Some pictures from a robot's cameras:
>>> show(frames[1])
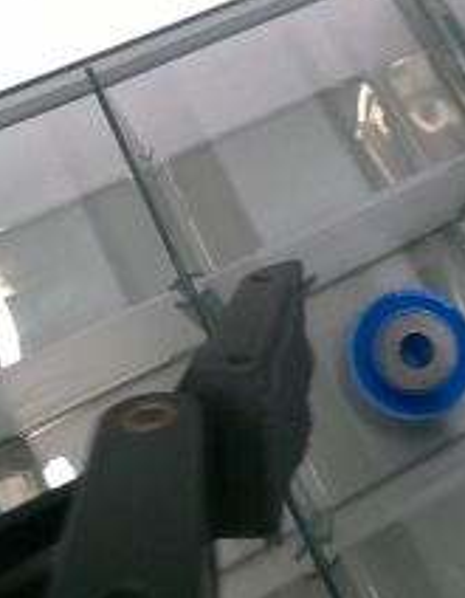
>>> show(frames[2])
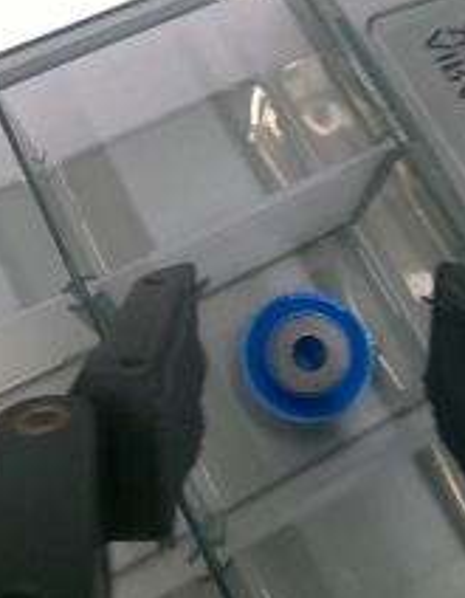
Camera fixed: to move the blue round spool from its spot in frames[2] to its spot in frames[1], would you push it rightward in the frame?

yes

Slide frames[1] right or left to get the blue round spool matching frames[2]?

left

